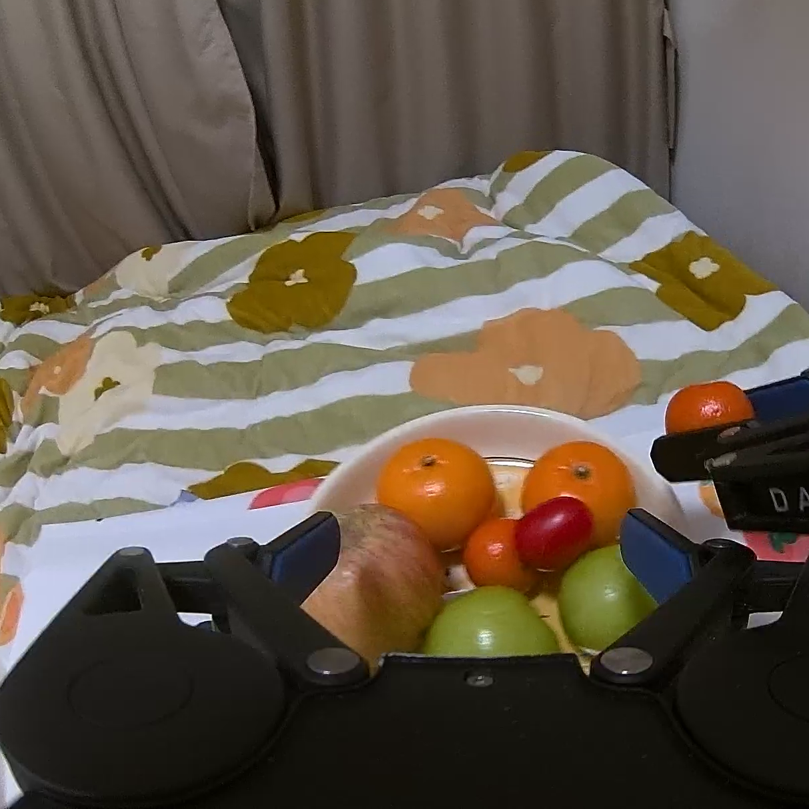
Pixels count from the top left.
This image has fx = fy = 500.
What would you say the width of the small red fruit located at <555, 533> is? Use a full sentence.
In reality, the small red fruit located at <555, 533> is 3.2 centimetres wide.
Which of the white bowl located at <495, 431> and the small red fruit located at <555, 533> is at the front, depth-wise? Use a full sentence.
Between the white bowl located at <495, 431> and the small red fruit located at <555, 533>, the one more in the foreground is the small red fruit.
